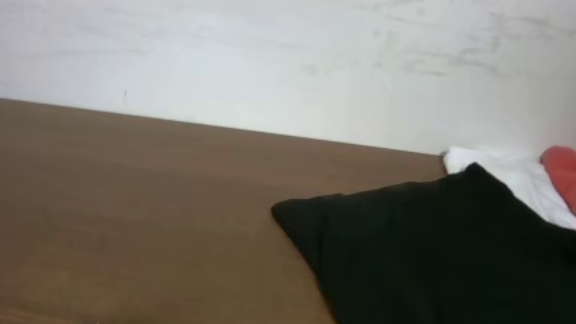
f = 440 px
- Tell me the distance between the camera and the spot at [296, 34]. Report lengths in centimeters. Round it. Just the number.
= 58
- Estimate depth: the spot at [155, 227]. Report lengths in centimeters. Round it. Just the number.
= 42
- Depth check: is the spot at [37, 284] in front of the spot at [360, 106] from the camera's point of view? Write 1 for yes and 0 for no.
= 1
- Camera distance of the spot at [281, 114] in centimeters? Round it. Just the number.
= 63
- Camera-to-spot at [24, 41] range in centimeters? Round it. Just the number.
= 65
